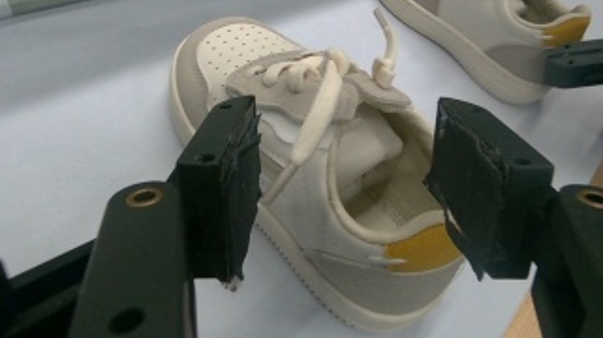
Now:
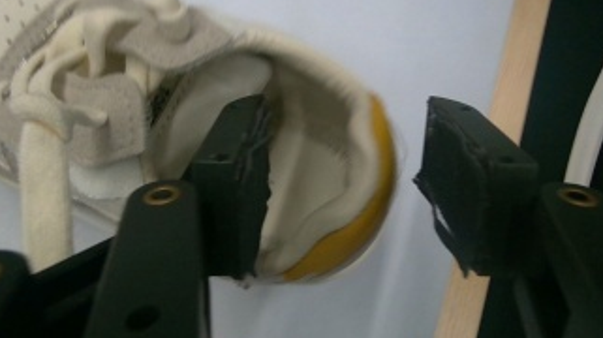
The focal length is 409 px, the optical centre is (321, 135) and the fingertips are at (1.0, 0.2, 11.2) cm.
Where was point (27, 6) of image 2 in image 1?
[277, 46]
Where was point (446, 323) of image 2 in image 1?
out of view
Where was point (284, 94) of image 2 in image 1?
[393, 178]
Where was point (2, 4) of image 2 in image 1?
[263, 40]
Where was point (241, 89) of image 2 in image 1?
[380, 148]
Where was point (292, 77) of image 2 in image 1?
[410, 164]
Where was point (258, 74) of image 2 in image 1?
[395, 145]
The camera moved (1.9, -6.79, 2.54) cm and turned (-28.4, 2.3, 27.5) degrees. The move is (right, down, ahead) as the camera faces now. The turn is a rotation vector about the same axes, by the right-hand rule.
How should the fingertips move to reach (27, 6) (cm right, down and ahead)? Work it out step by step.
In image 1: (277, 46)
Lens distortion: small
Without the rotation = (277, 46) rotated by (28.4, -2.3, -27.5) degrees = (144, -159)
Disparity in y = -159 - 6 = -165 px
Pixels from centre = -159 - 135 = -294 px
Depth = (focal length * move down - pixels from centre * move ahead) / disparity = (409 * (-6.79) - (-294) * 2.54) / (-165) = (-2777.11 - (-746.76)) / (-165) = -2030.35 / (-165) = 12.3 cm
Right of the camera ≈ -9.0 cm
Down from the camera ≈ -3.9 cm
Offset = (right, down, depth) - fingertips = (-9.0, -3.9, 12.3) - (1.0, 0.2, 11.2) = (-10.0, -4.1, 1.1) cm
Between the fingers? no
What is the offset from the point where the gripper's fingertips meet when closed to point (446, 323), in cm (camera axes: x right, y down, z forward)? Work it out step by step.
In image 1: out of view, so can't triangulate
Depth by eye ≈ 16.4 cm
Right of the camera = (x - centre x) * depth / focal length = (446 - 321) * 16.4 / 409 = 5.0 cm
Down from the camera = (y - centre y) * depth / focal length = (323 - 135) * 16.4 / 409 = 7.5 cm
Offset = (right, down, depth) - fingertips = (5.0, 7.5, 16.4) - (1.0, 0.2, 11.2) = (4.0, 7.3, 5.2) cm
Between the fingers? no
